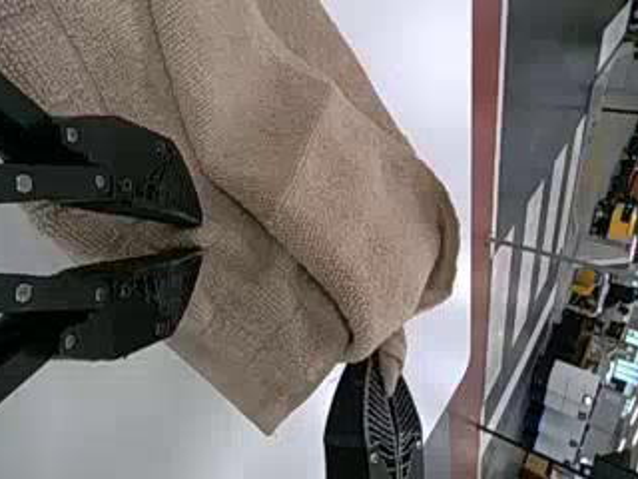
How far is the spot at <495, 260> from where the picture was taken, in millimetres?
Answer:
3770 mm.
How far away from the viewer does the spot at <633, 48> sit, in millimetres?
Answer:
6565 mm.
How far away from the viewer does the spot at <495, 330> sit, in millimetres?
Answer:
4438 mm.
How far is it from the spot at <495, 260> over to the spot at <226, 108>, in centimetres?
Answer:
391.6 cm.
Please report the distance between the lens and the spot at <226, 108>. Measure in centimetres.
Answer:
21.7 cm.
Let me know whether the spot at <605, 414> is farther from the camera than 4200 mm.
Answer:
Yes.
